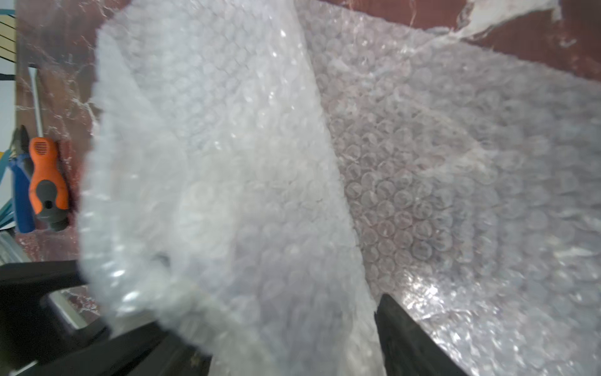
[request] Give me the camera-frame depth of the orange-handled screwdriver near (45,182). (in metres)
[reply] Approximately 0.258 meters.
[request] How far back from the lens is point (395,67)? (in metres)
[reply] Approximately 0.117 meters.
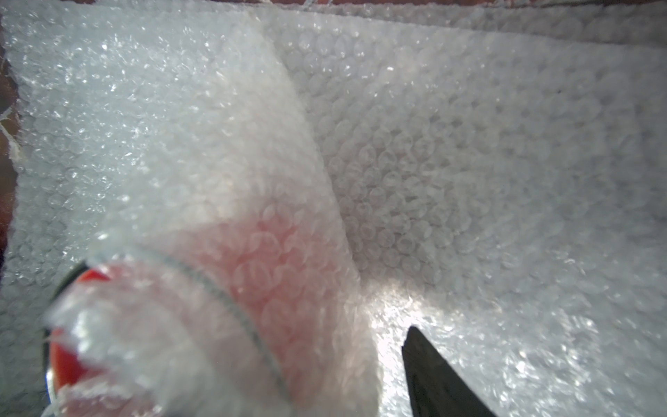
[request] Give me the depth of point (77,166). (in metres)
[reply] Approximately 0.169 meters.
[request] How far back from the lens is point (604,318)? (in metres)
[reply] Approximately 0.106 meters.
